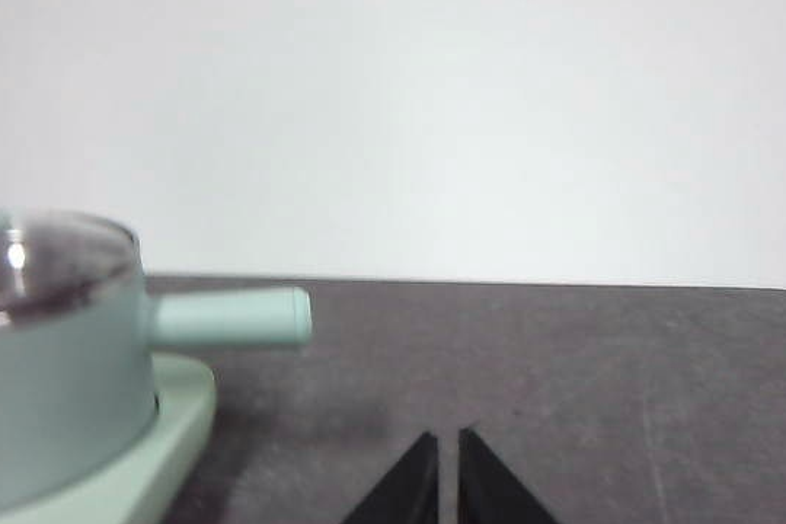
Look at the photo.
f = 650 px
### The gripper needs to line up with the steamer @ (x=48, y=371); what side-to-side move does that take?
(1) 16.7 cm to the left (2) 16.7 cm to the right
1

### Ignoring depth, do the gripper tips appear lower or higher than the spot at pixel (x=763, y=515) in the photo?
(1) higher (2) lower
1

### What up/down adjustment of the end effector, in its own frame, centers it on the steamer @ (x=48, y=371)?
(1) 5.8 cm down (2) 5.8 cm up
1

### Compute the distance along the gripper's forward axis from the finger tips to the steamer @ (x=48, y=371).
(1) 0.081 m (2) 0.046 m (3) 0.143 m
3

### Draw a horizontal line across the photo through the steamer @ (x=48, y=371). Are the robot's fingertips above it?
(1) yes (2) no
2

